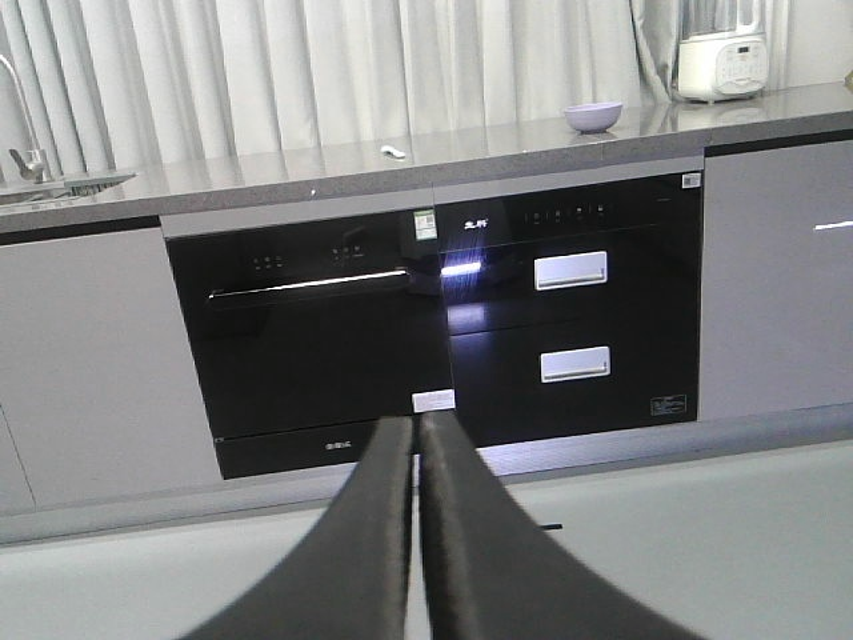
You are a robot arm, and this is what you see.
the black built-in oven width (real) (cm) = 58
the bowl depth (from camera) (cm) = 149
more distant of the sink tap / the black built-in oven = sink tap
